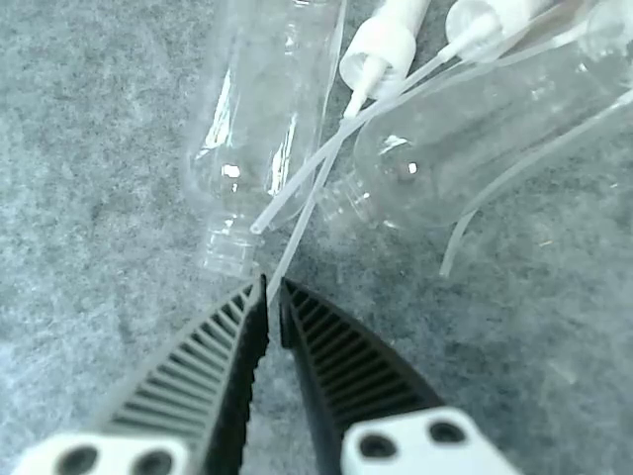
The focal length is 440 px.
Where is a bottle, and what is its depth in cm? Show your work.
Pixel: (267, 79)
Endpoints: (192, 115), (317, 144)
Size in pixels = √((317 − 192)² + (144 − 115)²) = 128 px
Real size ≈ 5.2 cm
Depth = focal length × real size / size in pixels = 440 × 5.2 / 128 = 17.9 cm
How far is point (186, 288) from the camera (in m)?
0.158
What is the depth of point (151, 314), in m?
0.156
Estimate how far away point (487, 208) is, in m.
0.160
